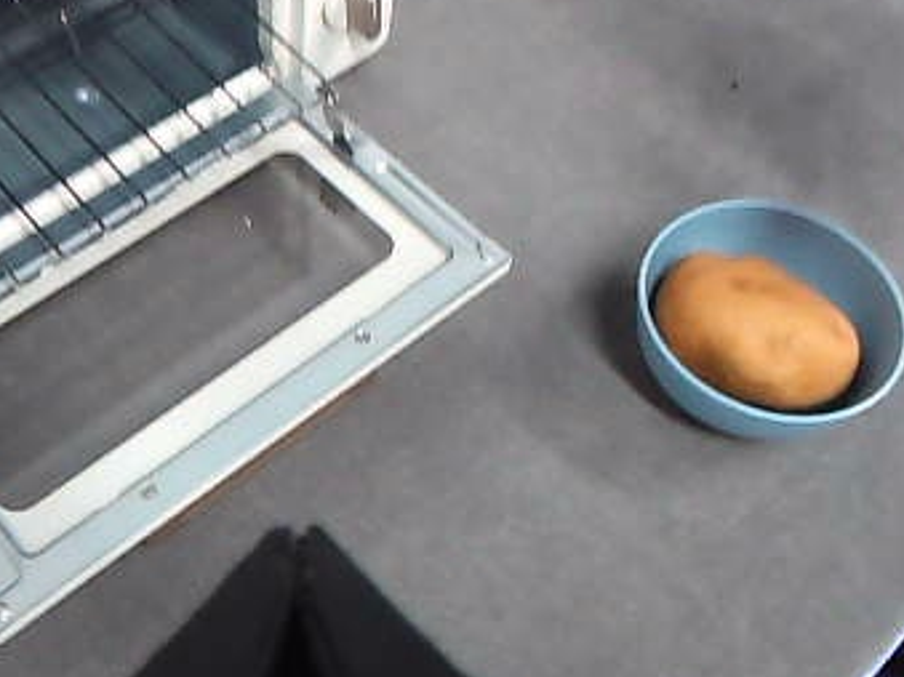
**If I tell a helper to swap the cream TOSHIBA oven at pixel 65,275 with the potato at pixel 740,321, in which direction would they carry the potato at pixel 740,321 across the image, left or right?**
left

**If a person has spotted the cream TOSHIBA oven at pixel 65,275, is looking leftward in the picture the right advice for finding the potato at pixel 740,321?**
no

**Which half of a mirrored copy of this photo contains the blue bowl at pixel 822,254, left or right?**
left

